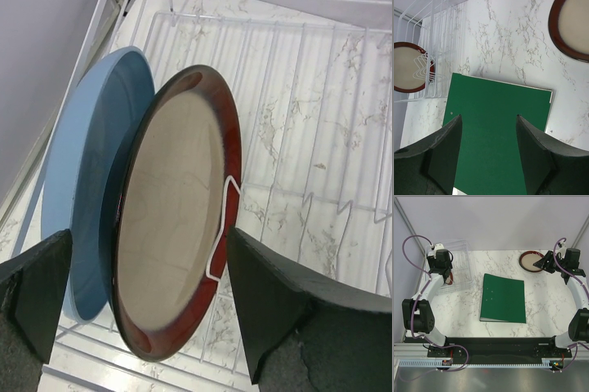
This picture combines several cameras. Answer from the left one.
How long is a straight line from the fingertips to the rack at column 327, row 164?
262mm.

